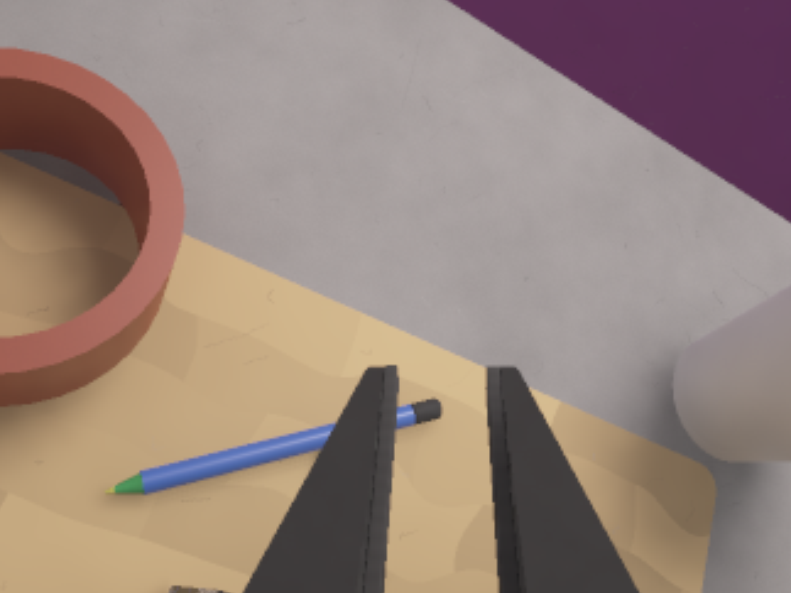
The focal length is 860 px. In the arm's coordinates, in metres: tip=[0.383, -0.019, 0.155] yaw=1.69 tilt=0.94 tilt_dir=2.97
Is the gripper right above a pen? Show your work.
Pen: pixel (255, 454)
Where the gripper would land if it went straight down: (238, 486)
Gap right in the image: about 0.003 m
Gap up in the image: about 0.009 m
Image right, in the arm's axes = (cos(yaw), sin(yaw)) = (cos(1.69), sin(1.69)) = (-0.119, 0.993)
Image up, in the arm's axes = (-sin(yaw), cos(yaw)) = (-0.993, -0.119)
Move = gap right * image right + gap up * image up = 0.003 * (-0.119, 0.993) + 0.009 * (-0.993, -0.119) = (-0.009, 0.002) m
New position = tip + move = (0.383, -0.019) + (-0.009, 0.002) = (0.374, -0.017) m
Length of the move = sqrt((-0.009)^2 + 0.002^2) = 0.009 m
Lined up (within 0.02 m)? 0.009 < 0.02, so yes
